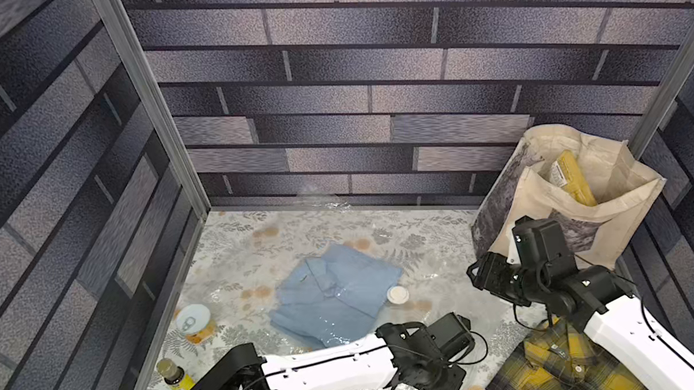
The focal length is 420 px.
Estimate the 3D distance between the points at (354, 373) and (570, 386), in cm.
53.2
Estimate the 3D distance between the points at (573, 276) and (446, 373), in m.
0.28
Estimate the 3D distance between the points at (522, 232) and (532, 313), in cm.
48.3
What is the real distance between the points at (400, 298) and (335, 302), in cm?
15.9
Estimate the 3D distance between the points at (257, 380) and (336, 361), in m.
0.10
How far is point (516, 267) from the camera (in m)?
0.68
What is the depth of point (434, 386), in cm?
70.7
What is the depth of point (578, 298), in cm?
52.8
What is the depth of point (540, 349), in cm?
88.4
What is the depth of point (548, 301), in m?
0.57
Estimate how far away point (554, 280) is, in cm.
58.3
